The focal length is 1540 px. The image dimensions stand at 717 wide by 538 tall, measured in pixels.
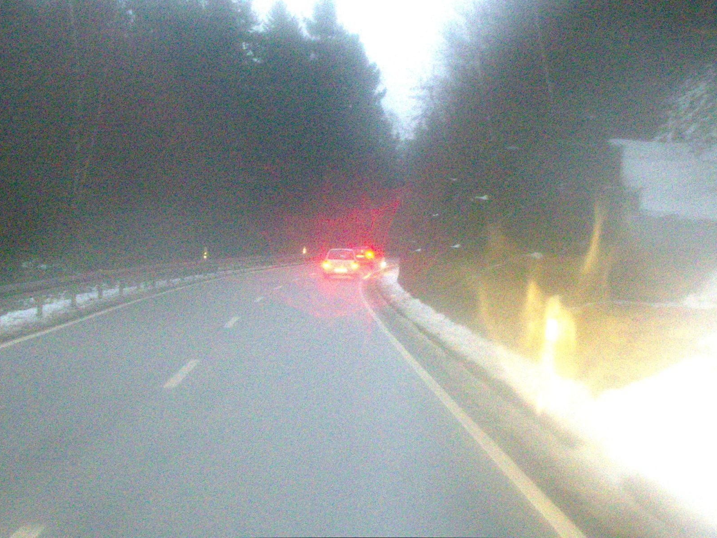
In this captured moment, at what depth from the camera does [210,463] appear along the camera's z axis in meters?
10.9

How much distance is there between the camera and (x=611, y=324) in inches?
573

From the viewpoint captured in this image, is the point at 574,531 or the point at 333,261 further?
the point at 333,261

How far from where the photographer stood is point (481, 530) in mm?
8422

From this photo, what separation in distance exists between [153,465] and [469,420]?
3.91m

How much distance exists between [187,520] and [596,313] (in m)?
7.03

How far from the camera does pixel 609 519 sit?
892 centimetres

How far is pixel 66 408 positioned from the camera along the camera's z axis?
48.1 ft

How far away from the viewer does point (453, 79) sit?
184 feet

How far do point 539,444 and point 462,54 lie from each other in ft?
147

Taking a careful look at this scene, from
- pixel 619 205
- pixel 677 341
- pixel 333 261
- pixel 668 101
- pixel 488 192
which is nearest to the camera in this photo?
pixel 677 341

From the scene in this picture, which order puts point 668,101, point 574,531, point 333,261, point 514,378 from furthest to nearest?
point 333,261
point 668,101
point 514,378
point 574,531

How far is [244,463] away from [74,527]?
106 inches

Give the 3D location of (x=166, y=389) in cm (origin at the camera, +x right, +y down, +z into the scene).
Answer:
(-204, 127, 1629)

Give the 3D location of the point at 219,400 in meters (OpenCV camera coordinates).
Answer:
(-1.36, 1.28, 15.07)

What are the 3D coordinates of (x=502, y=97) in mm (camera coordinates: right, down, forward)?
(5003, -5905, 53428)

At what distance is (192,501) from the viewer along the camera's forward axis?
364 inches

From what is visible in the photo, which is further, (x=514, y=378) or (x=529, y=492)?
(x=514, y=378)

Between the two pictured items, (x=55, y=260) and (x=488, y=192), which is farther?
(x=55, y=260)

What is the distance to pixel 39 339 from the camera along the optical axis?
24.0 metres

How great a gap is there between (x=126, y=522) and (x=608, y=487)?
10.9 feet

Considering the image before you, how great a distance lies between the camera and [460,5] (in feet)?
187

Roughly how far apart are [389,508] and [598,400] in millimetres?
5335
